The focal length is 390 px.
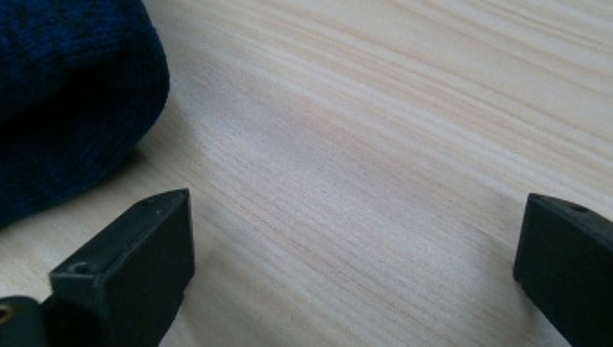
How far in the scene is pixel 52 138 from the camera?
11.8cm

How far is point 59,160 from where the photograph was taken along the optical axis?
0.117 metres

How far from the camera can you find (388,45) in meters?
0.142

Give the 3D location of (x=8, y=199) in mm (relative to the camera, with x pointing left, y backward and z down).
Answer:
(86, -113, 8)

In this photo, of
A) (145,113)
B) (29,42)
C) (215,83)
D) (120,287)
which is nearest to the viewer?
(120,287)

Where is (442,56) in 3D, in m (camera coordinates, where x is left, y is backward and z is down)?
(-0.049, -0.139, -0.042)

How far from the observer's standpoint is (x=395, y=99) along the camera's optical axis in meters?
0.130

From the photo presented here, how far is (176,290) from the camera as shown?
8.0cm

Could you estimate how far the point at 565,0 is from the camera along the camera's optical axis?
152 mm

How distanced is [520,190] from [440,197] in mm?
24

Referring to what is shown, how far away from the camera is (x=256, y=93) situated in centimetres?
13.2

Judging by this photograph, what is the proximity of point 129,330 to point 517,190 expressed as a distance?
0.106 m

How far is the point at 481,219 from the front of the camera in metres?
0.109

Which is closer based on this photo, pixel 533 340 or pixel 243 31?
pixel 533 340

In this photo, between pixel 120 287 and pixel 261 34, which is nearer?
pixel 120 287

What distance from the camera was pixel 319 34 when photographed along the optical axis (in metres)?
0.145

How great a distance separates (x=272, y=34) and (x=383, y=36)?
0.041m

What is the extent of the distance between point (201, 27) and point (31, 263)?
0.097 metres

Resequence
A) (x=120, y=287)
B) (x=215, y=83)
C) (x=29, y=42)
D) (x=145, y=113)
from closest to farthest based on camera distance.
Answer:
(x=120, y=287), (x=29, y=42), (x=145, y=113), (x=215, y=83)

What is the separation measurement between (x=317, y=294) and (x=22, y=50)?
91 millimetres

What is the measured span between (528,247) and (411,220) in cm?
3.2

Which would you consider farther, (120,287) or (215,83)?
(215,83)

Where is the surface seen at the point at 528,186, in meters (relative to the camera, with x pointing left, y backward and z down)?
(-0.066, -0.114, 0.004)
